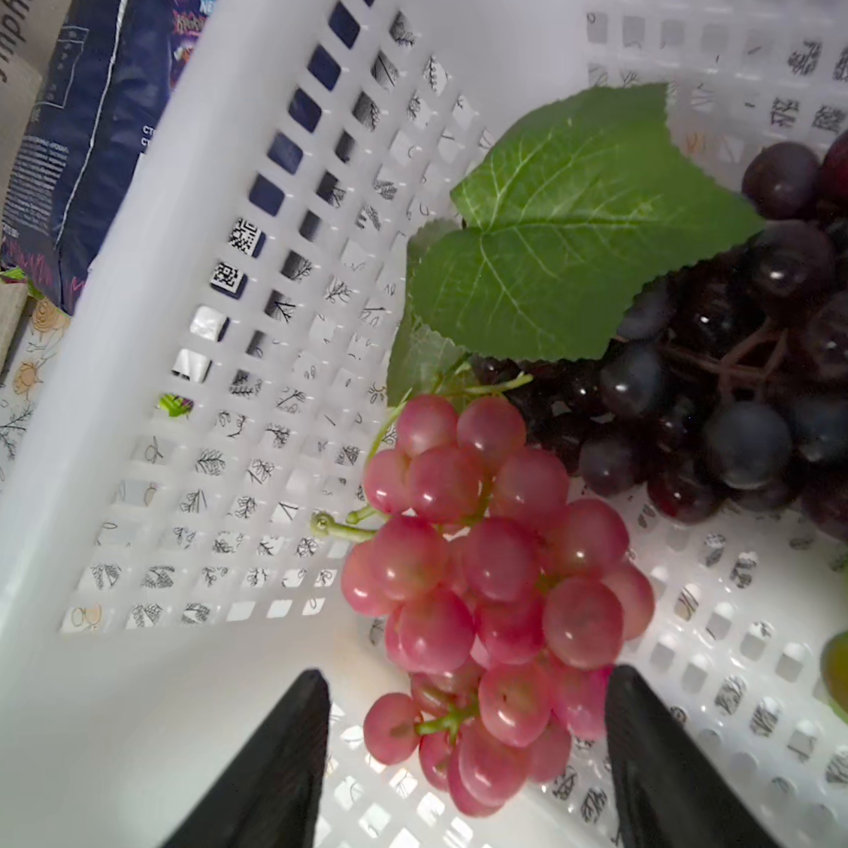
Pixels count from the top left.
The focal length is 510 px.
Q1. To blur out the green leaf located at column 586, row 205 for privacy, which half of the image should I blur, right or left?
A1. right

Q2. Which way should the white basket located at column 95, row 710 be pushed to move it toward the middle of the photo, left or right?
A2. right

Q3. With pixel columns counted from the left edge, is the green leaf's column minus the centre column positive or negative?
A3. positive

